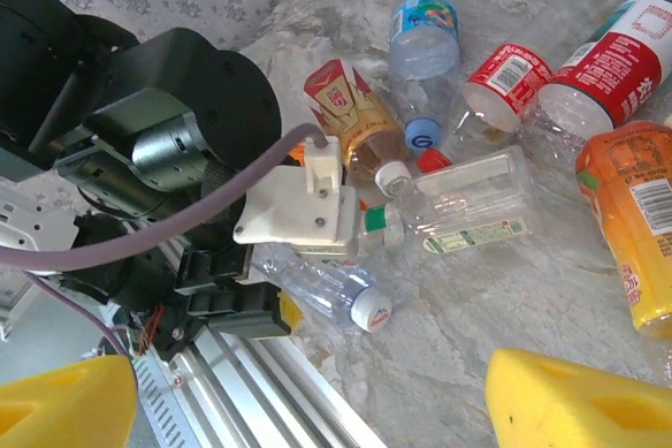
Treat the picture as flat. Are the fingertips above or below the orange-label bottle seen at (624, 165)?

below

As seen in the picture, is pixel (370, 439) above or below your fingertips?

below

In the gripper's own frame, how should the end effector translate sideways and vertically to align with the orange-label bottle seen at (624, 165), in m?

0.200m to the right; 0.026m down

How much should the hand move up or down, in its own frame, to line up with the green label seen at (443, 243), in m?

0.112m down

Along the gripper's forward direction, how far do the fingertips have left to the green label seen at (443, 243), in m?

0.244m

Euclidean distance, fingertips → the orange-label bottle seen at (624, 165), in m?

0.279m

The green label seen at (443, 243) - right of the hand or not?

yes

